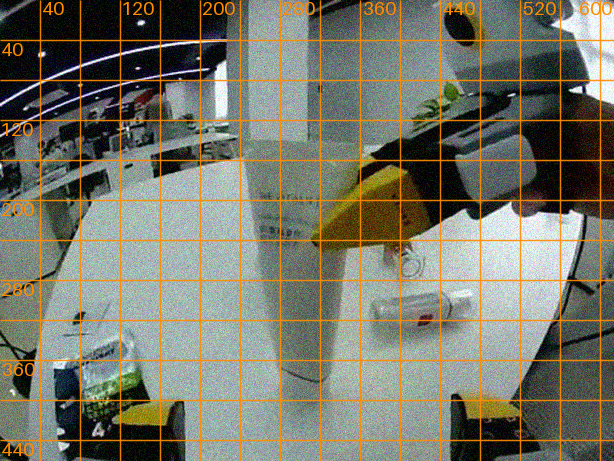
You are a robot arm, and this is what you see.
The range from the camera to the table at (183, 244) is forty-four centimetres.
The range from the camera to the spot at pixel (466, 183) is nine centimetres.
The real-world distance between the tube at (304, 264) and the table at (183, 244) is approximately thirty-six centimetres.
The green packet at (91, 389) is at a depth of seventeen centimetres.
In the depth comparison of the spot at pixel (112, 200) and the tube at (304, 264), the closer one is the tube at (304, 264).
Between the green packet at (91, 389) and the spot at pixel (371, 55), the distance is three hundred thirty-eight centimetres.
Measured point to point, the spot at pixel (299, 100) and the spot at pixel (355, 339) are two hundred eighty-nine centimetres apart.
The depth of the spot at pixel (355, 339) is twenty-five centimetres.
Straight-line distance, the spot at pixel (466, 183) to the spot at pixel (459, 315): twenty-three centimetres.
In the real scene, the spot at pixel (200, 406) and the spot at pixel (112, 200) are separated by eighty-six centimetres, point to point.
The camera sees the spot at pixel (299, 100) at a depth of two hundred seventy-two centimetres.
